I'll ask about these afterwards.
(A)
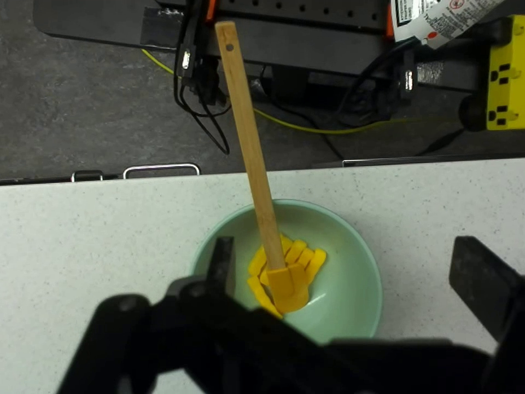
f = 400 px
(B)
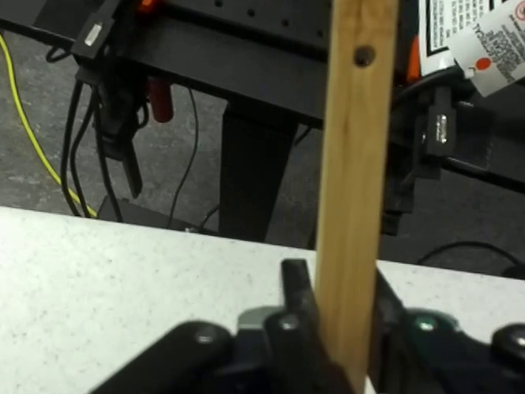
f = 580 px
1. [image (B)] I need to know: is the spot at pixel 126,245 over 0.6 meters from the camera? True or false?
false
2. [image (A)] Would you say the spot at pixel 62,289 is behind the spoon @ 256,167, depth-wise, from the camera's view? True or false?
true
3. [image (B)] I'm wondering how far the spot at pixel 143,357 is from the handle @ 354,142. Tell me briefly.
Roughly 0.065 meters.
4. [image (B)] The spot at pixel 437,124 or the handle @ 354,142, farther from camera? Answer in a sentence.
I think the spot at pixel 437,124.
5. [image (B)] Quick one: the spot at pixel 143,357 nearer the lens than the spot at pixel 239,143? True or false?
true
